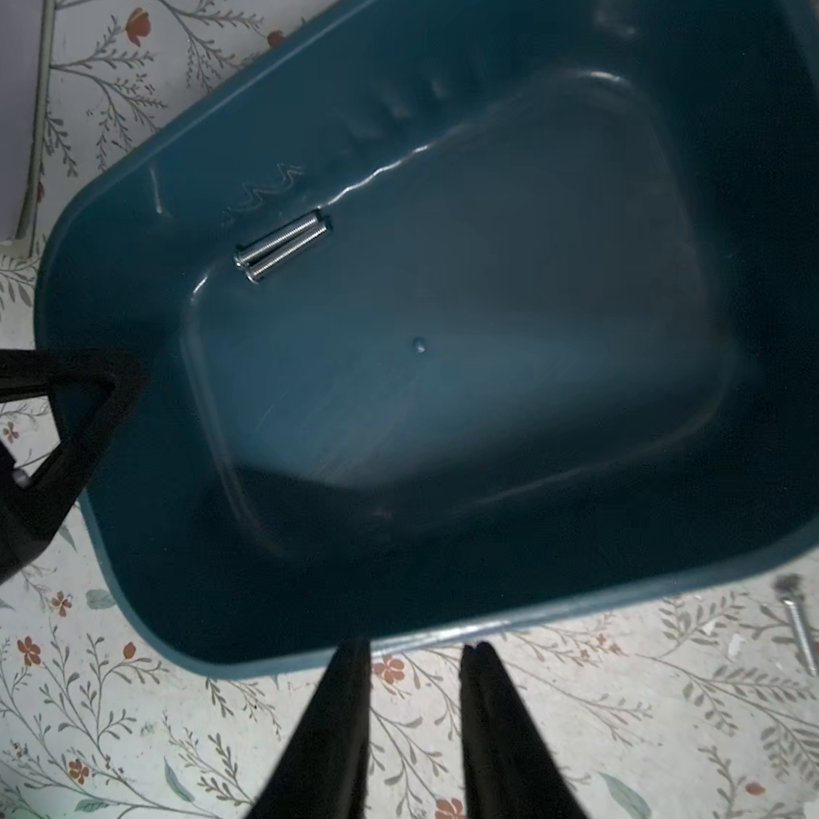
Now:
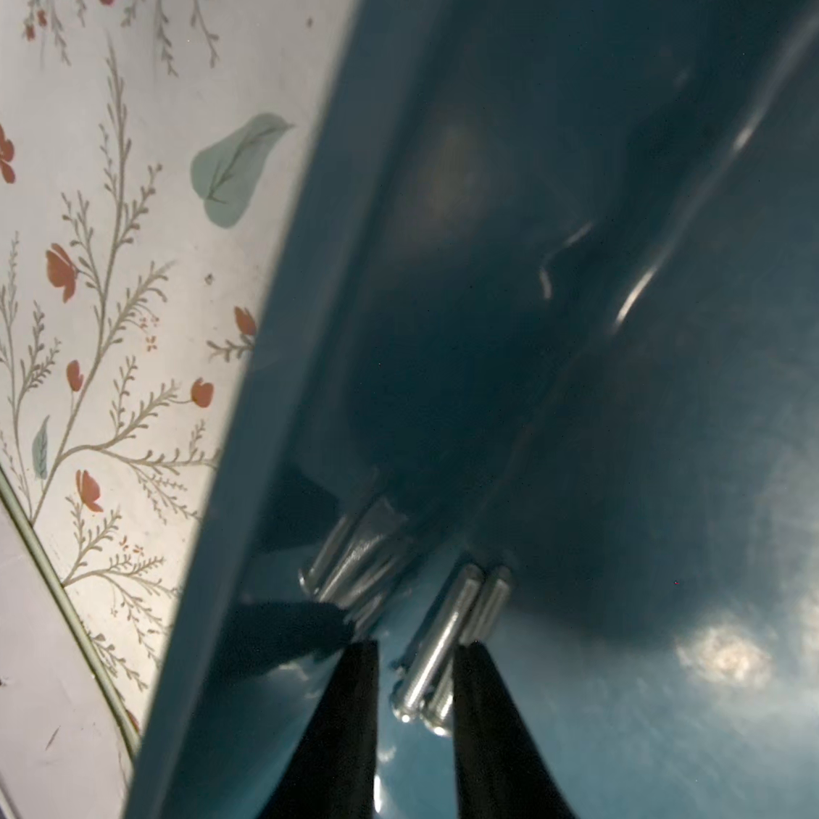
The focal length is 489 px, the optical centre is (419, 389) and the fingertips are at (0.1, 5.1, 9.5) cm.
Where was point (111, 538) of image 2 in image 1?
[132, 66]
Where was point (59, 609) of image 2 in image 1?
[37, 79]
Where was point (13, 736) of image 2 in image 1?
out of view
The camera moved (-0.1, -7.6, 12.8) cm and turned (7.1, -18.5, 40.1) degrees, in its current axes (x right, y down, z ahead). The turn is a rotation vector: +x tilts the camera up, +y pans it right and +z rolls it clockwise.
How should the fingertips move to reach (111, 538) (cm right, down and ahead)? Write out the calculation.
Same point in image 1: (132, 66)
Lens distortion: small, but non-square pixels can throw off triangulation
Estimated depth ≈ 19.2 cm
Right of the camera ≈ -12.1 cm
Down from the camera ≈ 5.5 cm
Offset = (right, down, depth) - fingertips = (-12.1, 5.5, 19.2) - (0.1, 5.1, 9.5) = (-12.2, 0.4, 9.7) cm
Between the fingers? no
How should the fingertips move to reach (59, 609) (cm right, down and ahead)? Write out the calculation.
Same point in image 1: (37, 79)
Lens distortion: small, but non-square pixels can throw off triangulation
Estimated depth ≈ 21.8 cm
Right of the camera ≈ -16.1 cm
Down from the camera ≈ 9.2 cm
Offset = (right, down, depth) - fingertips = (-16.1, 9.2, 21.8) - (0.1, 5.1, 9.5) = (-16.2, 4.1, 12.3) cm
Between the fingers? no
